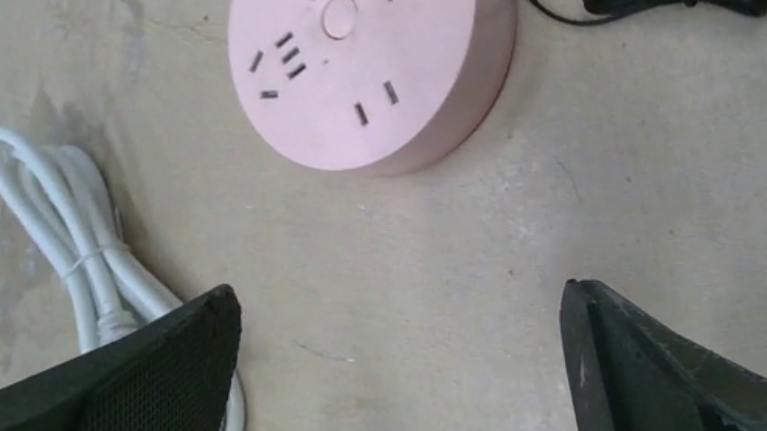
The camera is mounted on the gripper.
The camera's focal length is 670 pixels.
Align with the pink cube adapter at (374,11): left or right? left
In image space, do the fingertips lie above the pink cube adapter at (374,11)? no
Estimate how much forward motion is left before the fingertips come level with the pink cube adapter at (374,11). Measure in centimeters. 10 cm
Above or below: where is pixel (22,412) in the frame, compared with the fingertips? below
